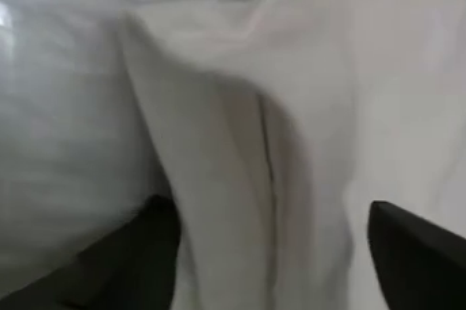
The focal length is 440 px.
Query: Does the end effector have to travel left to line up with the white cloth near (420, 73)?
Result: No.
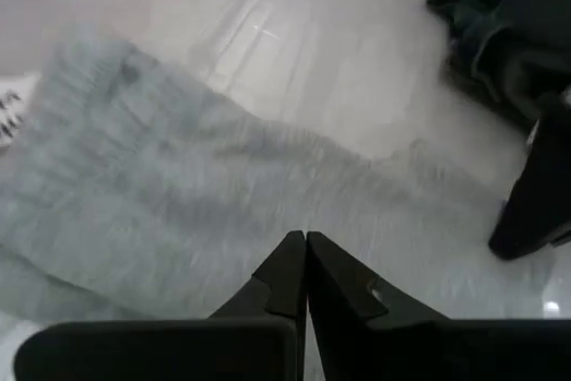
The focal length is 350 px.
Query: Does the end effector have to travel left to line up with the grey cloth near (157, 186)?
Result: Yes.
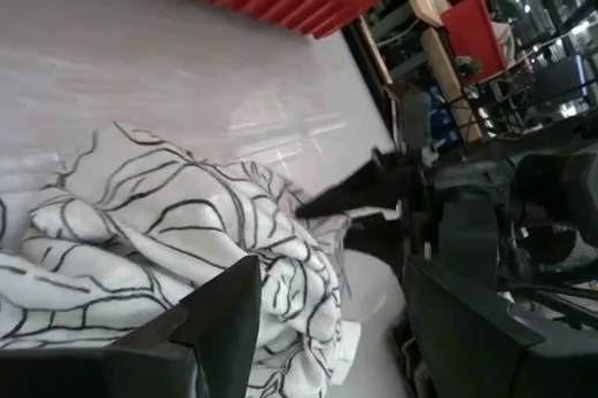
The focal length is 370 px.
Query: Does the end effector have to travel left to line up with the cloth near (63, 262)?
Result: Yes.
